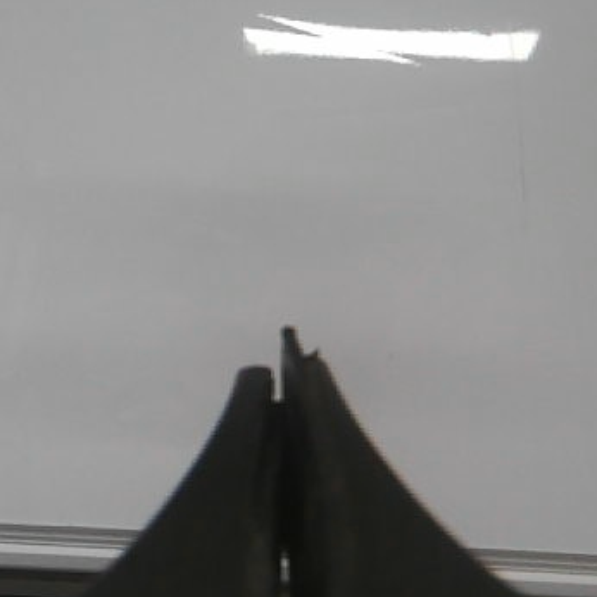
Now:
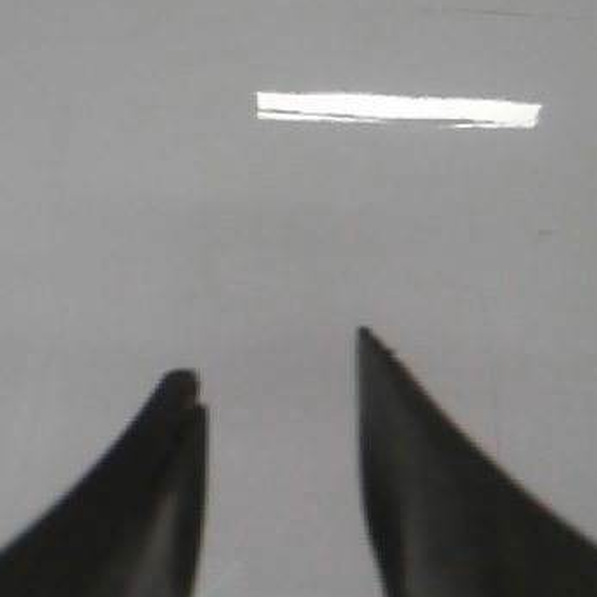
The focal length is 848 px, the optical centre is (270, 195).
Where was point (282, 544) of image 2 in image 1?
[269, 313]
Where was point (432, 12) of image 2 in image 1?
out of view
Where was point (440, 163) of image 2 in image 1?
out of view
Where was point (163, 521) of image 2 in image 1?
on the gripper
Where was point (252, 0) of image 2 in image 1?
out of view
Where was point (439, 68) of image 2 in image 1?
out of view
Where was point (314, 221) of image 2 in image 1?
out of view
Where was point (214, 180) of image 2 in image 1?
out of view
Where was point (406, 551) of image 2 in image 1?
on the gripper
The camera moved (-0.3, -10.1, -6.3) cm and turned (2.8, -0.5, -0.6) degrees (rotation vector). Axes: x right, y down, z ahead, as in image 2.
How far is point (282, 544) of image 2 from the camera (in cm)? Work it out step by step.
In image 1: (269, 313)
Lens distortion: small
Corrected for the turn = (269, 313) rotated by (-2.8, 0.5, 0.6) degrees = (275, 356)
Disparity in y = 356 - 544 = -188 px
Pixels from centre = 356 - 195 = 161 px
Depth = (focal length · move down - pixels from centre · move ahead) / disparity = (848 · (-10.1) - 161 · (-6.3)) / (-188) = (-8564.8 - (-1014.3)) / (-188) = -7550.5 / (-188) = 40.2 cm
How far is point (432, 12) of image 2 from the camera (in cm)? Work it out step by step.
In image 1: out of view, so can't triangulate
Estimated depth ≈ 38.8 cm
